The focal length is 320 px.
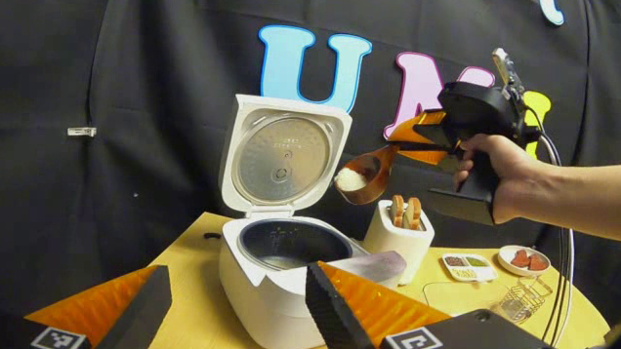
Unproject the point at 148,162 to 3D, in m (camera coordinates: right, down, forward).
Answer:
(-0.484, -0.031, 0.852)

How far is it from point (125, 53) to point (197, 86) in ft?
0.858

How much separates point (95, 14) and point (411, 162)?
42.39 inches

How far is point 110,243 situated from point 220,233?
17.25 inches

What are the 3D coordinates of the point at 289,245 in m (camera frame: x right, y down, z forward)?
(-0.038, 0.167, 0.635)

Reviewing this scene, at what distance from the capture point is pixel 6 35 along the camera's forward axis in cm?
36.2

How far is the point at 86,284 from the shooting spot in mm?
849

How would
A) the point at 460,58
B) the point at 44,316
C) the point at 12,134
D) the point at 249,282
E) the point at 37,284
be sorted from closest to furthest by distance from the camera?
the point at 44,316, the point at 249,282, the point at 12,134, the point at 37,284, the point at 460,58

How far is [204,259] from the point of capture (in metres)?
0.662

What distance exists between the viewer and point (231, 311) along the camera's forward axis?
1.677ft

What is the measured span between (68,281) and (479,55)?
1.583m

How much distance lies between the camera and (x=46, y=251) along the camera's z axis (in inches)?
25.44

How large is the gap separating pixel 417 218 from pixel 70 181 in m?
0.937

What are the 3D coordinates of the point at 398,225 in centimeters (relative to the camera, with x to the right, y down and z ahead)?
(20.5, 13.6, 69.0)

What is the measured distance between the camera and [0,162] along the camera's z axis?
0.451m

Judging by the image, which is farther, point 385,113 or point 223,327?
point 385,113

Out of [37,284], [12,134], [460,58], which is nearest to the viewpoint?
[12,134]

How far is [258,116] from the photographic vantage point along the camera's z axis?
0.492m

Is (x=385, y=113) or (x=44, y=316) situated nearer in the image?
(x=44, y=316)

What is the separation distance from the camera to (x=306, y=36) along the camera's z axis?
2.619 feet

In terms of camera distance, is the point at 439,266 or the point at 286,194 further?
the point at 439,266

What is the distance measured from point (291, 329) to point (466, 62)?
0.938 m

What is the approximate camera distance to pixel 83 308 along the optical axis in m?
0.089
